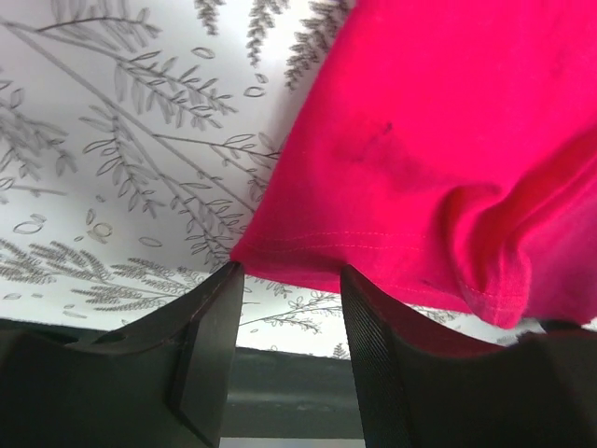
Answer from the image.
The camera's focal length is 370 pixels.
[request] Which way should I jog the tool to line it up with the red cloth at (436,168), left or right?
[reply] right
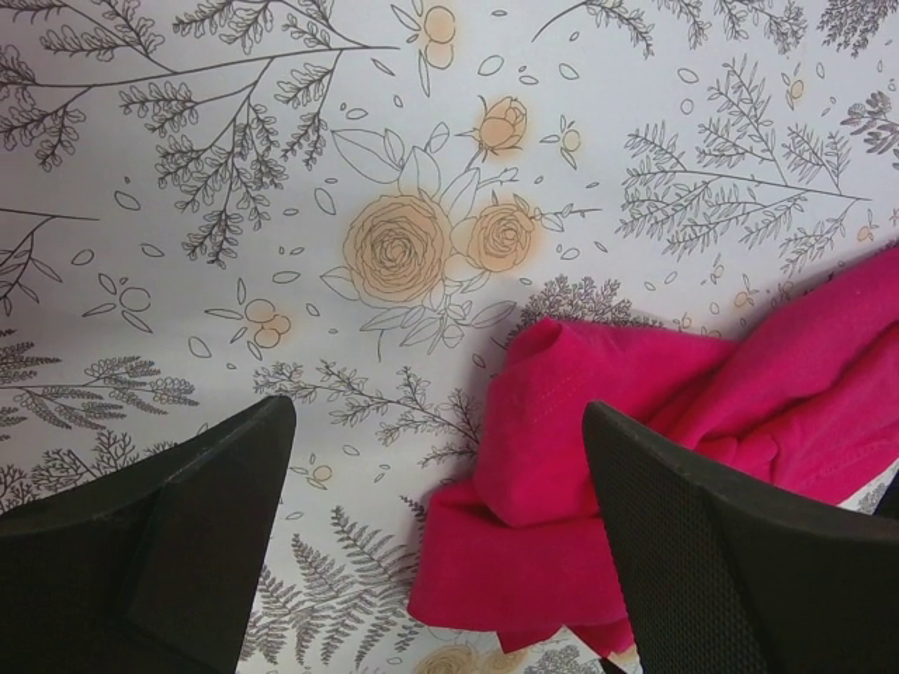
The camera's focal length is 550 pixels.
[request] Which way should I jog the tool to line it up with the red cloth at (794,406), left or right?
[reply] right
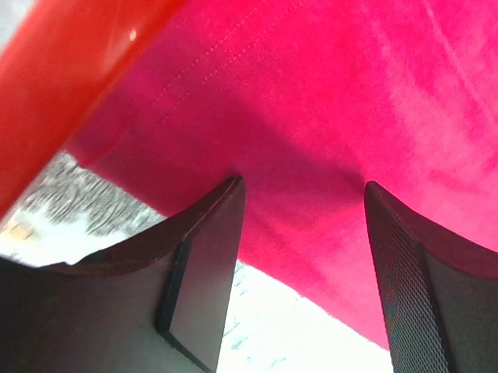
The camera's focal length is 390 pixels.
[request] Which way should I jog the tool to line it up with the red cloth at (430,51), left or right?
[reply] right
